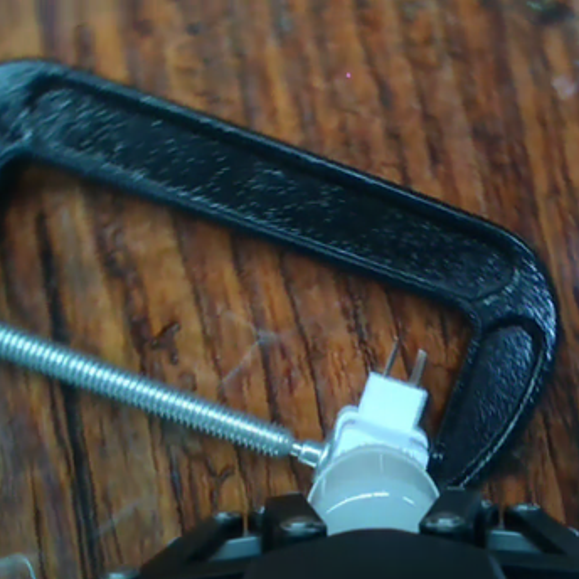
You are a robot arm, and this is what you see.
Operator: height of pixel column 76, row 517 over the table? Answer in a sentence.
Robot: It's 0.0cm up.
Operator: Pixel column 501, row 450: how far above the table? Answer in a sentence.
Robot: It's 1.7cm up.
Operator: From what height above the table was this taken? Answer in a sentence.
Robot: The camera is at 35.6cm.
